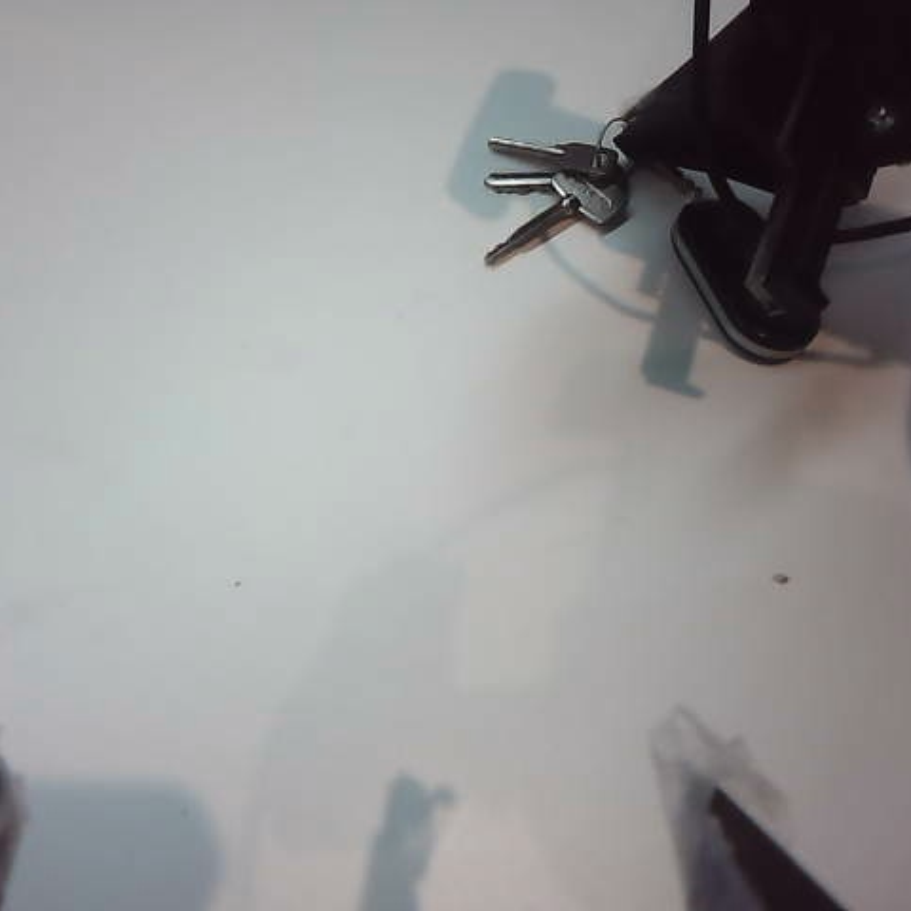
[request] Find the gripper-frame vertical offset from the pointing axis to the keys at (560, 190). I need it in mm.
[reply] 11 millimeters up
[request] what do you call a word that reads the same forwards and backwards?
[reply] It's called a palindrome.
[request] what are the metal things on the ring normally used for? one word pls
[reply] Unlocking
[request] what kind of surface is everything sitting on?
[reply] It's a smooth, plain whitish surface with shadows across it.
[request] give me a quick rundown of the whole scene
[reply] A bunch of keys on a ring lies on a pale, mostly bare surface, next to some black equipment with cables in the upper right. Several soft bluish shadows fall across the surface, and there are a couple of tiny specks on it. A dark pointed piece pokes in at the bottom right.
